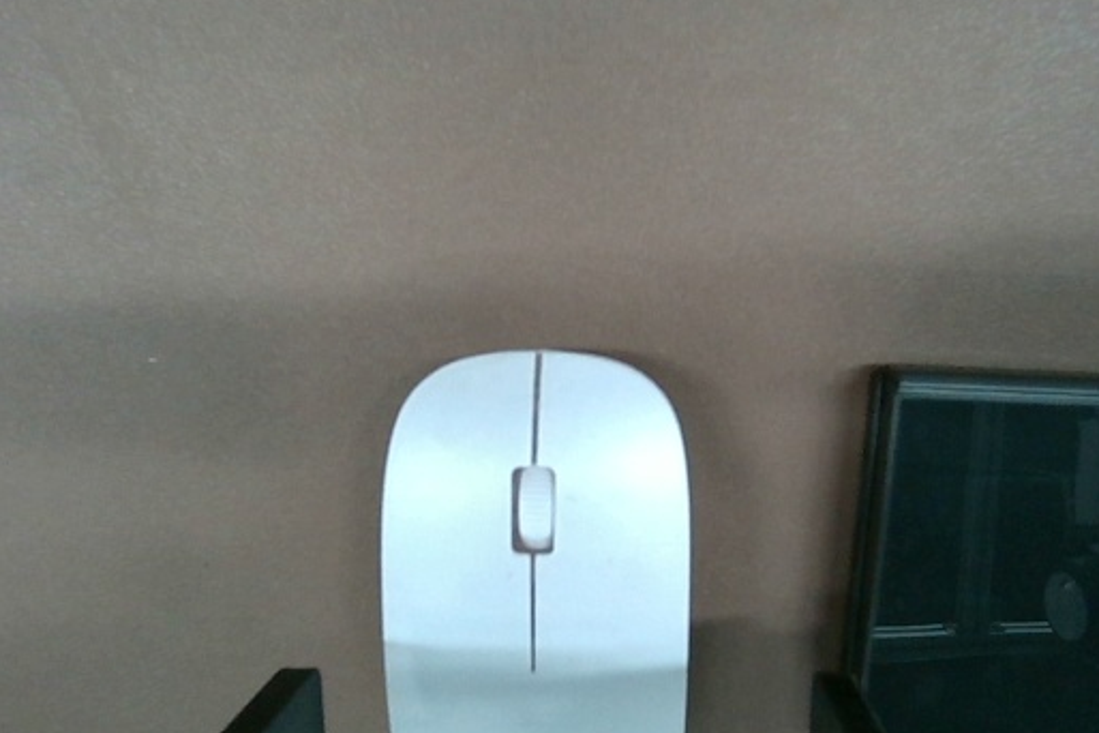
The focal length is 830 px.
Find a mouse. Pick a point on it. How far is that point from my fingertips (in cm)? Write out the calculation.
Where the fingertips would meet: at (567, 719), depth ≈ 16.4 cm
Mouse: at (534, 513), depth ≈ 14.6 cm
Ahead = object depth - fingertip depth = 14.6 - 16.4 = -1.8 cm
Right of the fingertips ≈ -0.5 cm
Down from the fingertips ≈ -4.3 cm
Total distance = √(ahead² + right² + down²) = √((-1.8)² + (-0.5)² + (-4.3)²) = 4.7 cm
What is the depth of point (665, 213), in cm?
15.7
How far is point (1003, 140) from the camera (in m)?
0.152
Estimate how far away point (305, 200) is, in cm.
15.8
